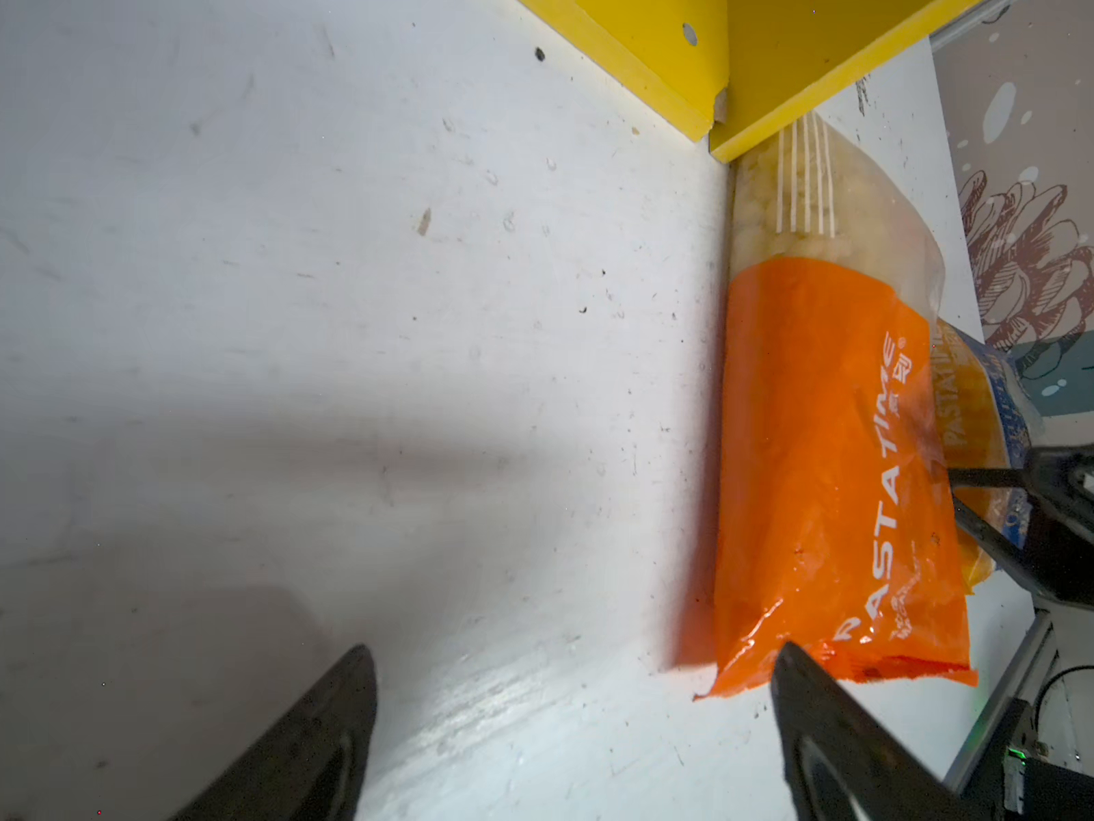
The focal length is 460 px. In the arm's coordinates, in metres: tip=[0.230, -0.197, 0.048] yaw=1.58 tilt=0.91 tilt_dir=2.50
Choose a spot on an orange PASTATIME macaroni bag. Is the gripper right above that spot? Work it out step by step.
Orange PASTATIME macaroni bag: pixel (828, 462)
Spot straight below the gripper: (476, 628)
Offset right in the picture ≈ 0.121 m
Offset up in the picture ≈ 0.045 m
Picture right, in the arm's axes = (cos(yaw), sin(yaw)) = (cos(1.58), sin(1.58)) = (-0.009, 1.000)
Picture up, in the arm's axes = (-sin(yaw), cos(yaw)) = (-1.000, -0.009)
Move = offset right · picture right + offset up · picture up = 0.121 · (-0.009, 1.000) + 0.045 · (-1.000, -0.009) = (-0.046, 0.121) m
Goal = tip + move = (0.230, -0.197) + (-0.046, 0.121) = (0.184, -0.076) m
Distance to move = √((-0.046)² + 0.121²) = 0.129 m
Lined up (within 0.02 m)? 0.129 ≥ 0.02, so no
